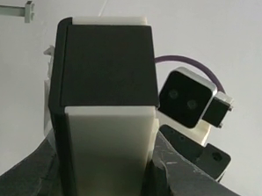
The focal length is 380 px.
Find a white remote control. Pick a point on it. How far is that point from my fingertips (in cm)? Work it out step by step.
Where the fingertips would meet: at (105, 127), depth: about 14.9 cm
White remote control: at (107, 165), depth: about 9.4 cm
Ahead = object depth - fingertip depth = 9.4 - 14.9 = -5.5 cm
Right of the fingertips: about 0.1 cm
Down from the fingertips: about 0.2 cm
Total distance = sqrt(ahead^2 + right^2 + down^2) = sqrt((-5.5)^2 + 0.1^2 + 0.2^2) = 5.5 cm
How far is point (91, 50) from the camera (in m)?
0.085
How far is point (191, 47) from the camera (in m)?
0.787
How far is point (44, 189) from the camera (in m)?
0.079
